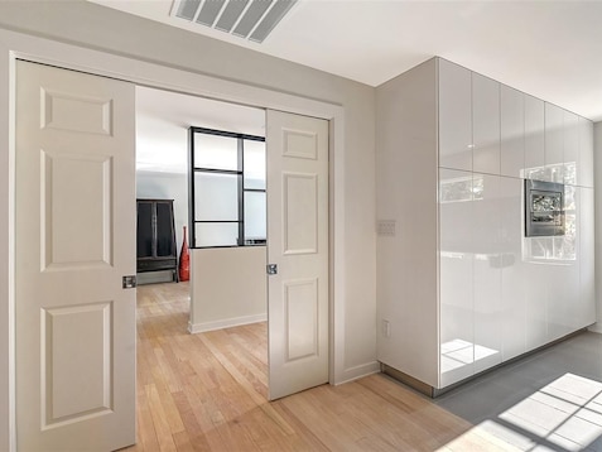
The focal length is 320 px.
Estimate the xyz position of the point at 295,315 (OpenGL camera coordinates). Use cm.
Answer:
(-2, -71, -257)

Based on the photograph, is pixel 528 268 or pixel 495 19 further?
pixel 528 268

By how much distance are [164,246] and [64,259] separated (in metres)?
6.40

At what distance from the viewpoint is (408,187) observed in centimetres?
252

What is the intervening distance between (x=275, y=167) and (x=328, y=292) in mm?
1116

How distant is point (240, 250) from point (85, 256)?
8.39 feet

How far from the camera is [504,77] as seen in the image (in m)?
2.55

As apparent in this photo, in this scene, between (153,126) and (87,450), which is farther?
(153,126)

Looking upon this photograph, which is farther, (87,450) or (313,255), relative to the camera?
(313,255)

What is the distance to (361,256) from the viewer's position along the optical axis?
2787 mm

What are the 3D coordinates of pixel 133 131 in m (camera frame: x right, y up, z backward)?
(-1.00, 0.57, -2.06)

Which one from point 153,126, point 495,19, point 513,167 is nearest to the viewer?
point 495,19

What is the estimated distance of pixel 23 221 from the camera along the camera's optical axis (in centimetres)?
183

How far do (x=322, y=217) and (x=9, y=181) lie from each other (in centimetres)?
188

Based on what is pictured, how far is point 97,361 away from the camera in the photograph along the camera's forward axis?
1.96m

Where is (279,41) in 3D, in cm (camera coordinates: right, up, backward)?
(-13, 126, -220)

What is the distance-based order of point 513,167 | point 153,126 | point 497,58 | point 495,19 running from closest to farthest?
point 495,19
point 497,58
point 513,167
point 153,126

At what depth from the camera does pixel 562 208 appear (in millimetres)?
3190

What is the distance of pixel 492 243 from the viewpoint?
2.58 meters

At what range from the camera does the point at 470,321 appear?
242cm

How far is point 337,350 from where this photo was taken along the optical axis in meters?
2.62

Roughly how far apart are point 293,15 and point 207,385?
2803 millimetres

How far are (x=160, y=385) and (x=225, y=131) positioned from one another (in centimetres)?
320
